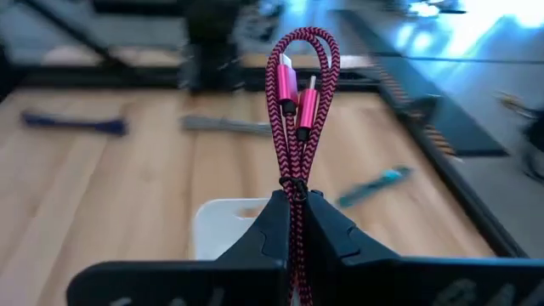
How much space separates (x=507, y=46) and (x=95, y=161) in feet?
14.402

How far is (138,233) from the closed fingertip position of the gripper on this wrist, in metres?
0.282

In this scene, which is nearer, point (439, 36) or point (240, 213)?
point (240, 213)

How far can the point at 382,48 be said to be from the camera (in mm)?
2814

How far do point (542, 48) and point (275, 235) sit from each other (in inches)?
188.93

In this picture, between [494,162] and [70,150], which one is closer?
[70,150]

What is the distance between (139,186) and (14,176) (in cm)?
16.4

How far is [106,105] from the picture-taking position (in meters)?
0.484

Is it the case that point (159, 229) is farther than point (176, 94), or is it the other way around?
point (176, 94)

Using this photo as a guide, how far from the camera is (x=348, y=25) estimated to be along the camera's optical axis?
10.496 ft

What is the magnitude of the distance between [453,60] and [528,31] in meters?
2.016

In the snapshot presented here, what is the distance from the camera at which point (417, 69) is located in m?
2.576

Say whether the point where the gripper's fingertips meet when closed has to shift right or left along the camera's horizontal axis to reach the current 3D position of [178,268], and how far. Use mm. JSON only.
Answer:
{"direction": "left", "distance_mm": 22}

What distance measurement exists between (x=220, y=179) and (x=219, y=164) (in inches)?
1.20

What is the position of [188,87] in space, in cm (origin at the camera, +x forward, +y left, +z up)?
(52.3, 15.7, 12.9)

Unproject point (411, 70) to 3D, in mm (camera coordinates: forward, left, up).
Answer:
(2543, -1312, 787)

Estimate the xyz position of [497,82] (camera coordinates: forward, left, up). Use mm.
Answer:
(2570, -2140, 687)

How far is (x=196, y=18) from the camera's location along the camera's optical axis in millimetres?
466

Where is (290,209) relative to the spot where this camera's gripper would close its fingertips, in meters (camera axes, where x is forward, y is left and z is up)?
(-0.020, 0.004, 0.001)

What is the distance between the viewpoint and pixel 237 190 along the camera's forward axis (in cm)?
38.3

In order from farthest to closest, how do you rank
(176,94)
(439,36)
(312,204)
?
1. (439,36)
2. (176,94)
3. (312,204)

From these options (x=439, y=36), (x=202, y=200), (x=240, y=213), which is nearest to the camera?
(x=240, y=213)

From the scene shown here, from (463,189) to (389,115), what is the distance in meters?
0.201

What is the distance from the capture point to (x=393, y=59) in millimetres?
2698

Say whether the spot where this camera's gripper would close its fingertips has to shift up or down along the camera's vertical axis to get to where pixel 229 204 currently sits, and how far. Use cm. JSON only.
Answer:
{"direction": "down", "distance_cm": 3.2}

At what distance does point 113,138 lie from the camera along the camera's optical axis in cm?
43.0

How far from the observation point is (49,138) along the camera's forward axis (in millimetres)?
417
